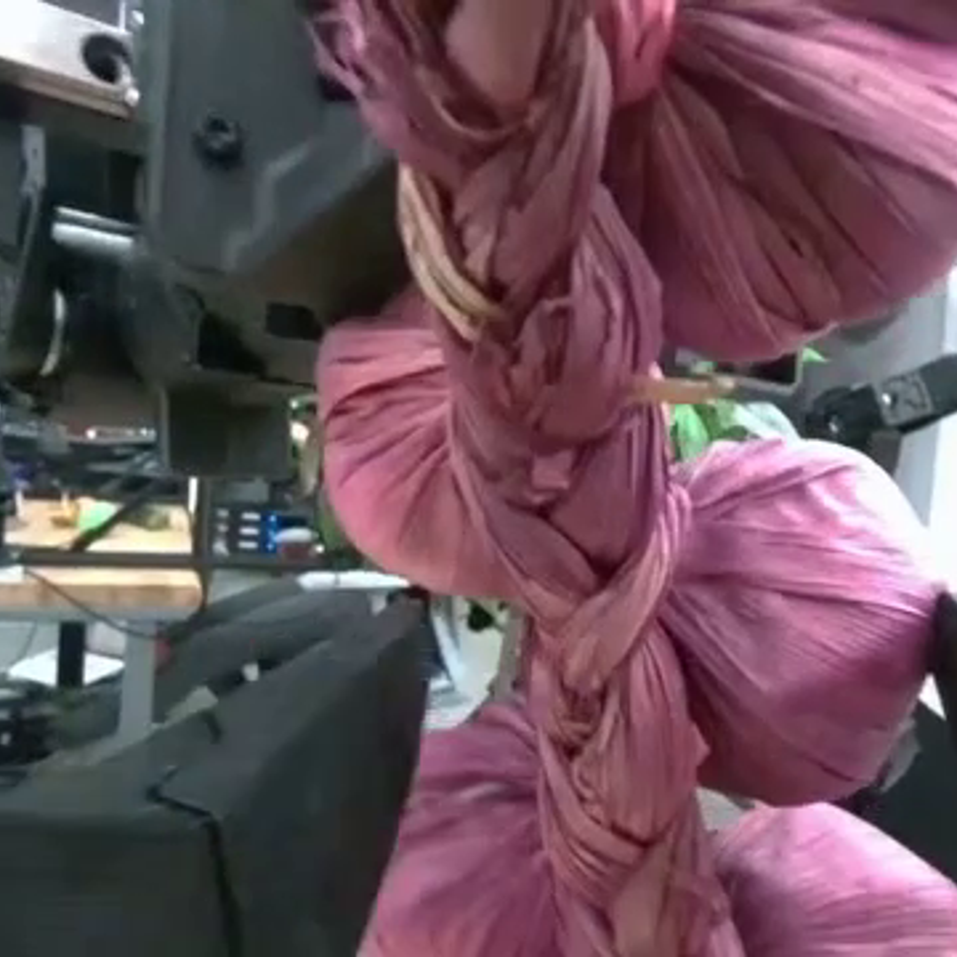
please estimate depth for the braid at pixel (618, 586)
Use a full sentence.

The depth at the braid at pixel (618, 586) is 9.1 cm.

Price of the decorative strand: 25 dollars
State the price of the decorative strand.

25 dollars

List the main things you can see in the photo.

There is a pink braided strand with bulbs, dark grey machine parts, a black fabric-like covering, and a wood-topped table in the background.

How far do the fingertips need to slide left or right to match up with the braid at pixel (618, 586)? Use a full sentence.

Taken left-right from the claw, the braid at pixel (618, 586) is located 0.8 cm left.

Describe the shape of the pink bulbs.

Round, tapering toward the stem

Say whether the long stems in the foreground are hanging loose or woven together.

The stems are woven together.

